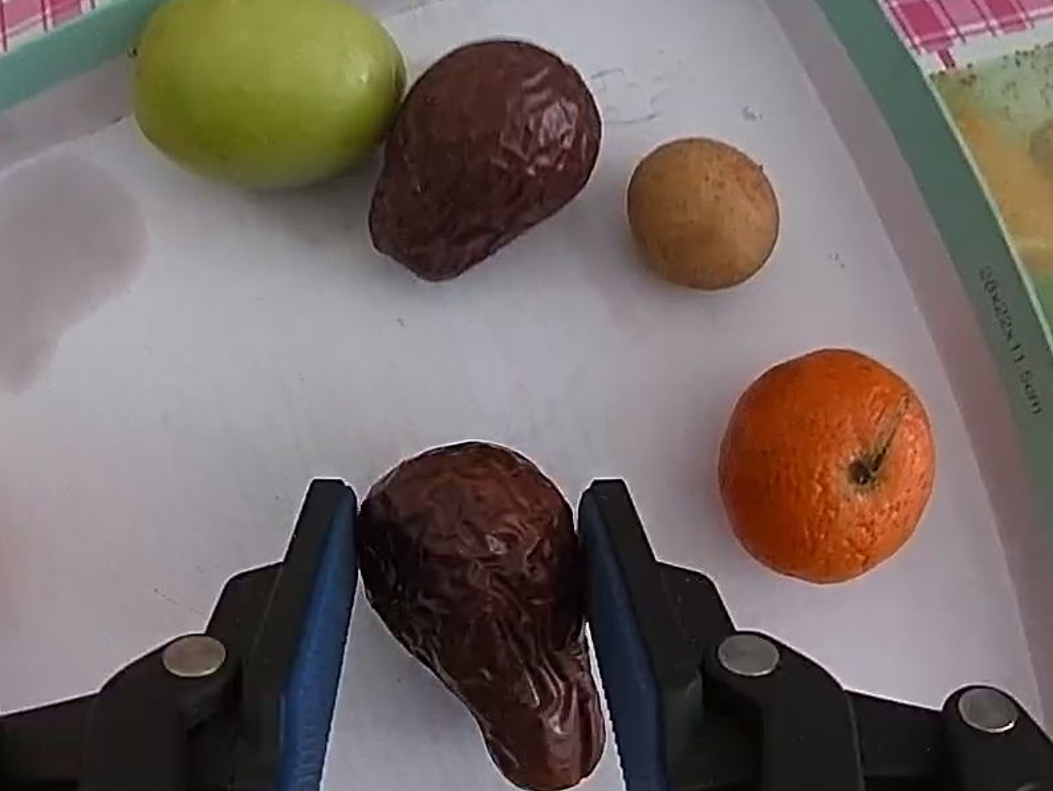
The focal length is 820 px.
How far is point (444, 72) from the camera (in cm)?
13.0
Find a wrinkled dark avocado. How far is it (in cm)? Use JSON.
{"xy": [484, 612], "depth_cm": 10.3}
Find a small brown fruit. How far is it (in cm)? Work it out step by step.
Position in the image: (703, 214)
Edges: (703, 137), (703, 291)
Span in the image = 291 − 137 = 154 px
Physical span ≈ 2.6 cm
Distance from the camera = focal length × physical span / span in the image = 820 × 2.6 / 154 = 13.8 cm
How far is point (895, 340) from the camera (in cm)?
13.8
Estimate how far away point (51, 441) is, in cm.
14.9
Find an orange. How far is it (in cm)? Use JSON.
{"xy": [829, 466], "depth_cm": 10.7}
